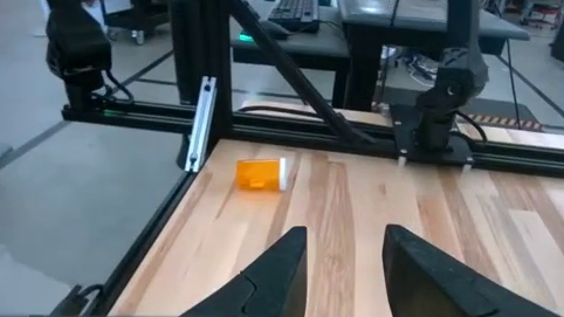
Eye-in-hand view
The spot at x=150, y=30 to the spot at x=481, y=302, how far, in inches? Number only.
169.6
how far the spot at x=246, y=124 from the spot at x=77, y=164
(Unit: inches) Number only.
68.0
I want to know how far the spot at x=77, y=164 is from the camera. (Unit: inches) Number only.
82.1
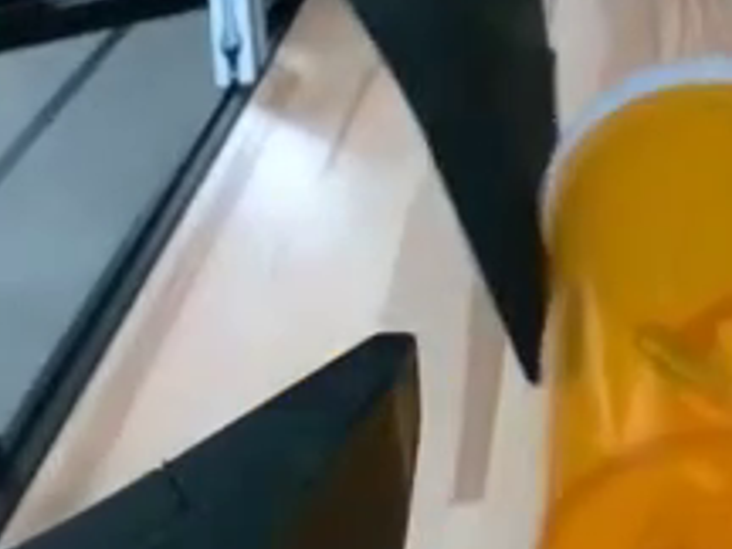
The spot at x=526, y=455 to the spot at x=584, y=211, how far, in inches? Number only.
6.2
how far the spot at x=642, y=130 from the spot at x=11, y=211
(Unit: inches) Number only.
98.8
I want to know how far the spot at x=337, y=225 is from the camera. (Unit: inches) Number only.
15.9
